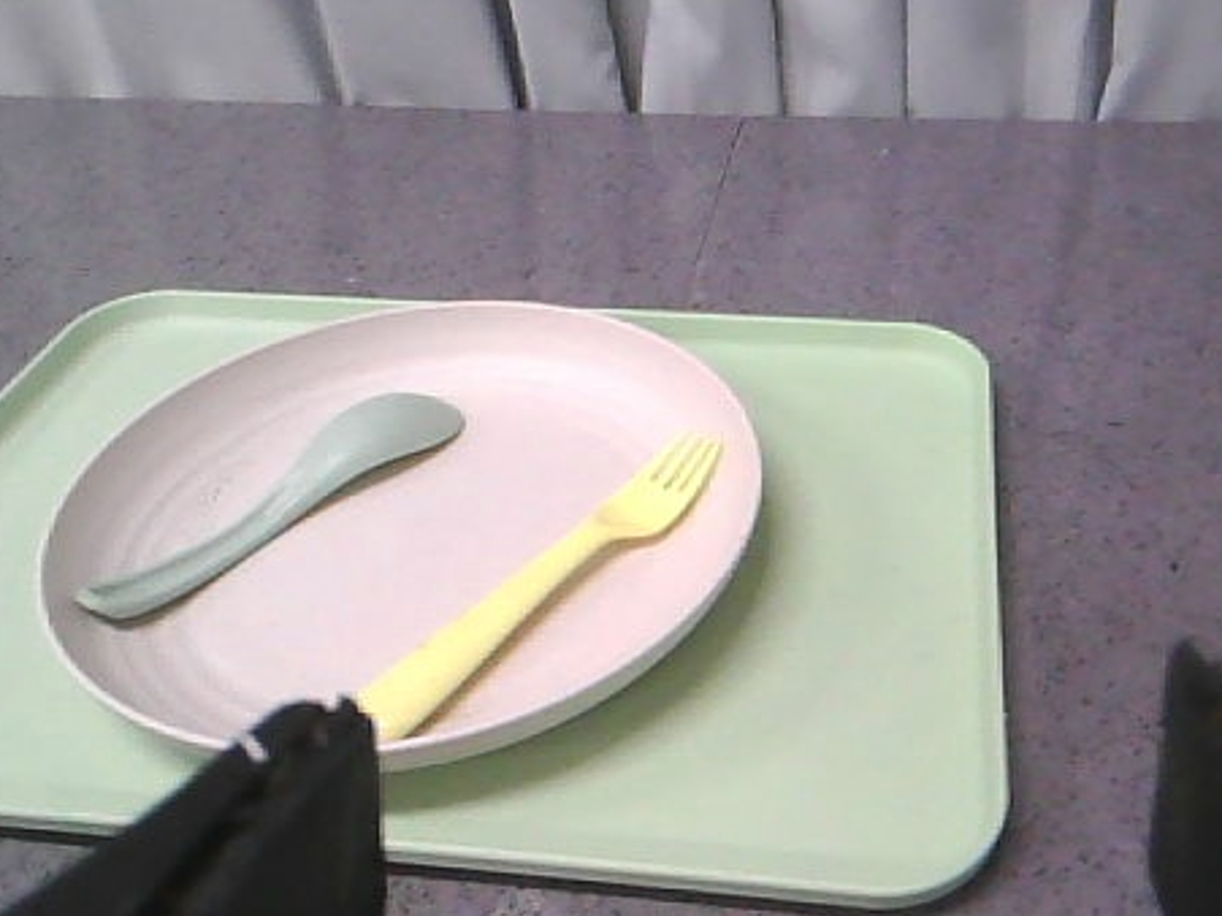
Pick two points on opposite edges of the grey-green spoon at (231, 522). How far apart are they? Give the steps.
Actual size: about 13.6 cm
Edge pixels: (85, 609), (440, 399)
Apparent size = sqrt((440 - 85)^2 + (609 - 399)^2) = 412 px
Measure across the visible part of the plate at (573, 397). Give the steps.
Actual size: about 21.7 cm
Edge pixels: (47, 628), (756, 451)
Apparent size = sqrt((756 - 47)^2 + (628 - 451)^2) = 731 px
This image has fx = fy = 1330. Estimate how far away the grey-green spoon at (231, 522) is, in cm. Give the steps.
Depth = focal length * actual size / apparent size = 1330 * 13.6 / 412 = 43.9 cm
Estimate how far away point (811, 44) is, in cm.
71.7
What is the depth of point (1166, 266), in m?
0.586
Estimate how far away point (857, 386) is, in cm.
51.3
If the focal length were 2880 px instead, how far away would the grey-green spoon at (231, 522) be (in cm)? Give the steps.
Depth = focal length * actual size / apparent size = 2880 * 13.6 / 412 = 95.1 cm
